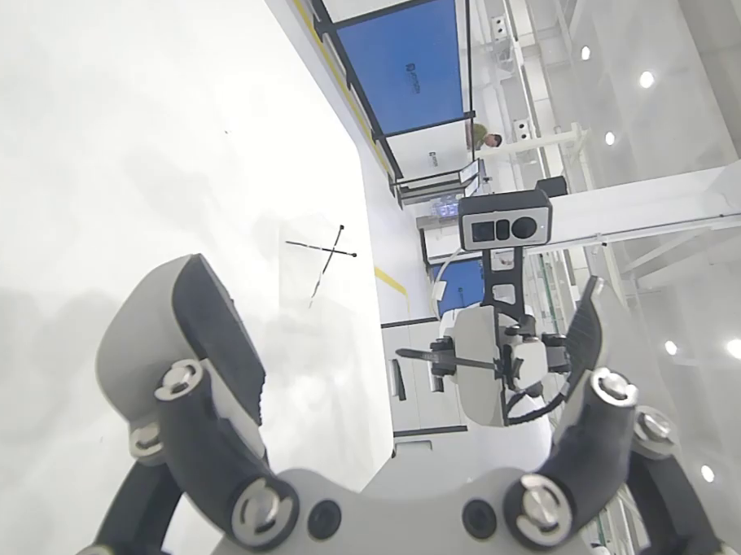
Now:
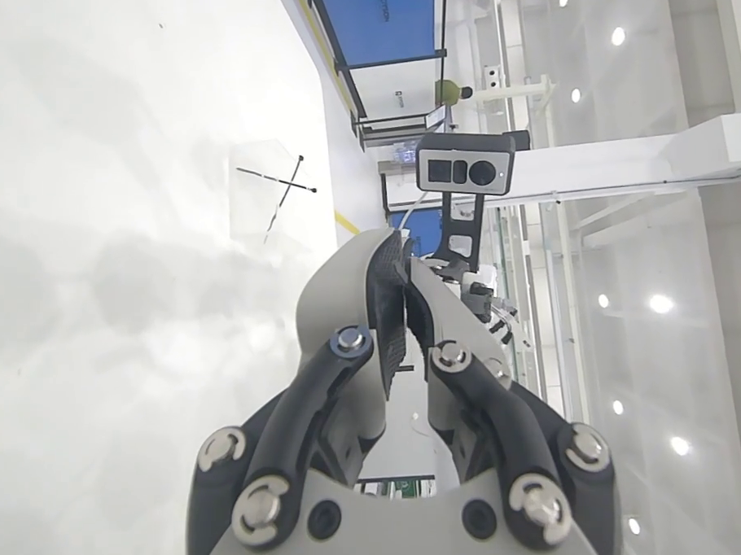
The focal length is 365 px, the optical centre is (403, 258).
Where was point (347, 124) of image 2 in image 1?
[385, 185]
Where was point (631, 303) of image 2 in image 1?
[704, 349]
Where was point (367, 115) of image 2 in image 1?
[404, 176]
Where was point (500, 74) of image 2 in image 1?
[530, 126]
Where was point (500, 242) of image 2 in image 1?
[546, 289]
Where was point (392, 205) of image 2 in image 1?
[431, 258]
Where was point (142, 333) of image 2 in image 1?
hidden
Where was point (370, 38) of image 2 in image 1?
[404, 109]
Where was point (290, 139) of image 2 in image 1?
[332, 210]
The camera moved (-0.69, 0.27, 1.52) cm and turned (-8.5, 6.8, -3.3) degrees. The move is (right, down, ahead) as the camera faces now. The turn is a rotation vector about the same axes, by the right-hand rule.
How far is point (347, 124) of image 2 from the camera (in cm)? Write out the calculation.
Match in image 1: (385, 185)
Lens distortion: small
With the camera's turn undone = (385, 185) rotated by (8.5, -6.8, 3.3) degrees = (345, 123)
Parallax in x = 345 - 347 = -2 px, too small to triangulate
Depth by eye ~ 348.2 cm
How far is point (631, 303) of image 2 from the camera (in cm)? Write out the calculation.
Match in image 1: (704, 349)
Lens distortion: small
With the camera's turn undone = (704, 349) rotated by (8.5, -6.8, 3.3) degrees = (627, 302)
Parallax in x = 627 - 631 = -4 px, too small to triangulate
Depth by eye ~ 408.8 cm
